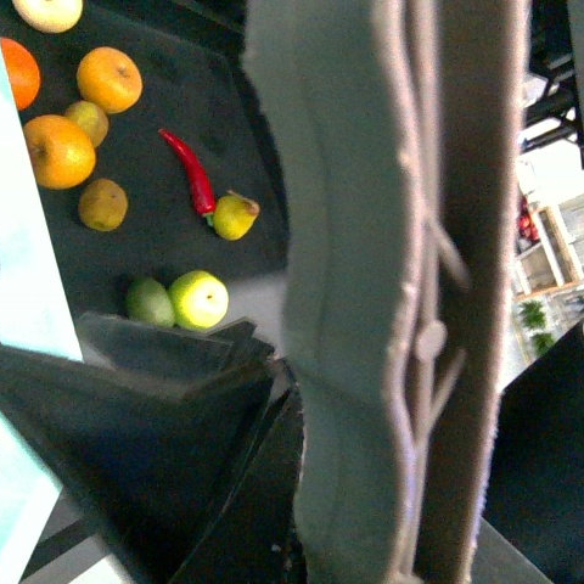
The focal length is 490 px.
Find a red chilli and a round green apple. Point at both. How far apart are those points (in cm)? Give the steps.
Red chilli: pixel (191, 172), depth ~ 73.8 cm
Round green apple: pixel (198, 299), depth ~ 60.6 cm
Offset across the image ~ 19.6 cm
Depth offset = 73.8 - 60.6 = 13.2 cm
Distance = sqrt(offset across the image**2 + depth offset**2) = sqrt(19.6**2 + 13.2**2) = 23.6 cm
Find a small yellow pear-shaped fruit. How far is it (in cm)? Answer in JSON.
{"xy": [237, 215], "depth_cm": 72.9}
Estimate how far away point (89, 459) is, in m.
0.107
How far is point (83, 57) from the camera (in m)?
0.645
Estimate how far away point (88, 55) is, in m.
0.613
